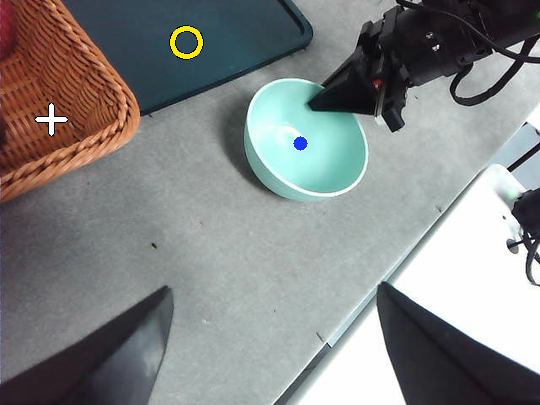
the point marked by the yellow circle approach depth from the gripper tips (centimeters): 32.2
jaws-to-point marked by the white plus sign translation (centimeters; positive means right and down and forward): -17.9, -2.7, +20.3
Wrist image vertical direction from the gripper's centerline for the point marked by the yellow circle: up
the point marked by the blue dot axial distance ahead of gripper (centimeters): 29.3
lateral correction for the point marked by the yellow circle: left
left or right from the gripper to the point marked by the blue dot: right
